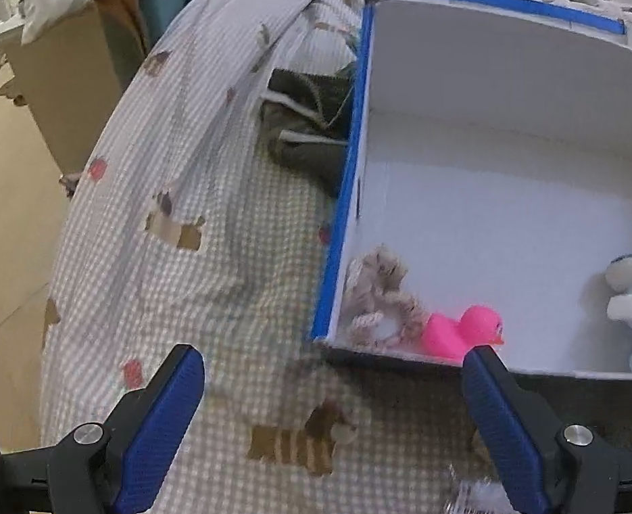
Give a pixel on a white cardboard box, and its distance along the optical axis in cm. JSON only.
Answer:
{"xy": [539, 66], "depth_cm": 25.8}

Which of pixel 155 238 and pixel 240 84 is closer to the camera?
pixel 155 238

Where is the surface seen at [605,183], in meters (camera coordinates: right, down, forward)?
(0.262, -0.064, 0.307)

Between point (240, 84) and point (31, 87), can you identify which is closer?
point (240, 84)

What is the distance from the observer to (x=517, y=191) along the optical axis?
1.028 ft

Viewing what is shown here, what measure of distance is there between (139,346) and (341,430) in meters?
0.157

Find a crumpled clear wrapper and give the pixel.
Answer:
(478, 504)

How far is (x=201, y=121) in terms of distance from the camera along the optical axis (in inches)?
15.10

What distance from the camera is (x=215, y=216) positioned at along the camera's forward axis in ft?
1.138

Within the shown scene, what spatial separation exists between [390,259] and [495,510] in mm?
179

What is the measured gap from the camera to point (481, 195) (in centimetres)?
31.6

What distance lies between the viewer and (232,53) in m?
0.434

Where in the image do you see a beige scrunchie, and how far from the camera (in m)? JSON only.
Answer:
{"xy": [380, 299], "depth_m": 0.281}

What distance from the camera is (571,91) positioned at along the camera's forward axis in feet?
0.886

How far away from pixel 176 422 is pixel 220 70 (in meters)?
0.411

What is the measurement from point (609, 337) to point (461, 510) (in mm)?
178

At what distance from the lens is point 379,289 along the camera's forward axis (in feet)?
0.934

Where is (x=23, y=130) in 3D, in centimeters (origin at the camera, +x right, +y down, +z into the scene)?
(-125.3, -51.9, 139.7)

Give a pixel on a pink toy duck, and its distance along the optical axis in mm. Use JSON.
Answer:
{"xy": [462, 333], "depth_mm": 244}

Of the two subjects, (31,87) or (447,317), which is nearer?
(447,317)

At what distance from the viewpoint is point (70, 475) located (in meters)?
0.060
